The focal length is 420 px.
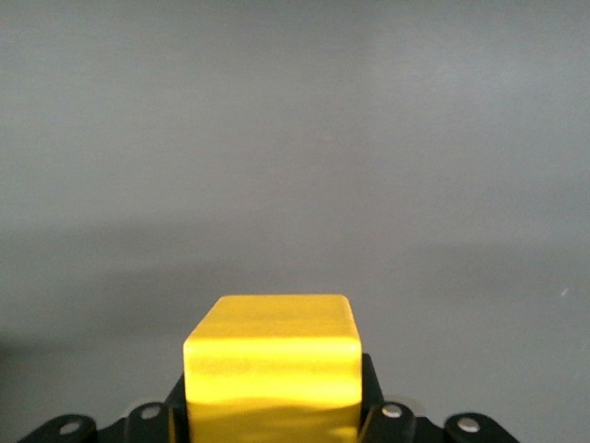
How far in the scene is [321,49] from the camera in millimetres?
356

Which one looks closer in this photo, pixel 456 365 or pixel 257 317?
pixel 257 317

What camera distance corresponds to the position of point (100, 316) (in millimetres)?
412

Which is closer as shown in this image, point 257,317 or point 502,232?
point 257,317

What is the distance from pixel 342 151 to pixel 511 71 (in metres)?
0.16

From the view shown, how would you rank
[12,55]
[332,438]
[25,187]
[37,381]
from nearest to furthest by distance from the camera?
[332,438] → [12,55] → [25,187] → [37,381]

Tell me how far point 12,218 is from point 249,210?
0.721ft

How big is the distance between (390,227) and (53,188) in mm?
314

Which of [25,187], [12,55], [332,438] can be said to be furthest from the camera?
[25,187]

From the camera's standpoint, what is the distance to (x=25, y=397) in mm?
432

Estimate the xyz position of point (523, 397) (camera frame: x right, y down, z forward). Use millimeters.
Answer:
(254, 195, 449)

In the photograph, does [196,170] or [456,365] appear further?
[456,365]

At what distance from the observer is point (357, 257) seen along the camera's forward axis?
40.3cm

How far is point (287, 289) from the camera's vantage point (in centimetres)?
41.0

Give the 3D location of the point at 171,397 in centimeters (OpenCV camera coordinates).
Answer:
(-3.8, 5.5, 12.8)

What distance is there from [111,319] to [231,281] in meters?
0.13

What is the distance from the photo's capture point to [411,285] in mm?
412

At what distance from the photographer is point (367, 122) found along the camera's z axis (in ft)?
1.22

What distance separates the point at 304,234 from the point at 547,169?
0.777 feet

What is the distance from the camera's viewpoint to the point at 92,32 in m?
0.35

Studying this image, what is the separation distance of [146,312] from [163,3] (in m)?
0.28

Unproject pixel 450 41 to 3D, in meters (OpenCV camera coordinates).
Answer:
(0.134, -0.154, 0.357)

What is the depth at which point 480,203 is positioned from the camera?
393mm
